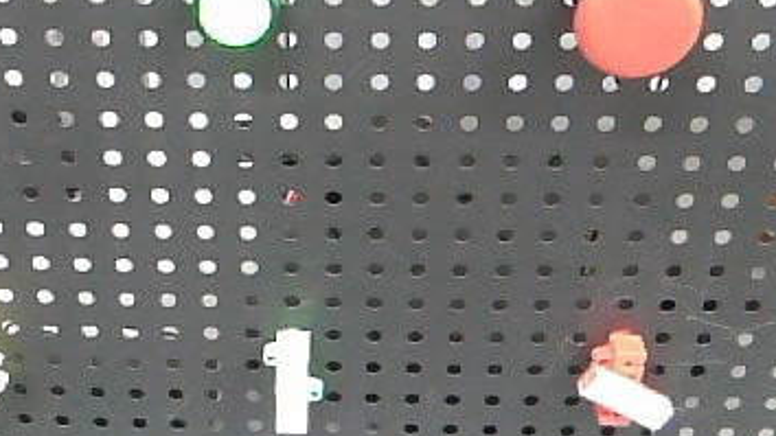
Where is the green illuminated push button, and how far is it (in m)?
(237, 5), 0.345 m
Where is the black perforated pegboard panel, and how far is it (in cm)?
(187, 95), 37.5 cm
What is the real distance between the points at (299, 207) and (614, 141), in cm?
11.5
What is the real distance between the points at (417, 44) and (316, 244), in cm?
8.8
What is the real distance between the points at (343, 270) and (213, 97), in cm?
8.5
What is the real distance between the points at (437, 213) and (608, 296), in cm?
7.6
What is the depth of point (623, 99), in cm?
37.0
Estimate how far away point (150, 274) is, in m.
0.411
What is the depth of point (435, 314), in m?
0.413
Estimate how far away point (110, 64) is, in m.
0.369
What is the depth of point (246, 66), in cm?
37.0
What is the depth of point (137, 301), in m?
0.415
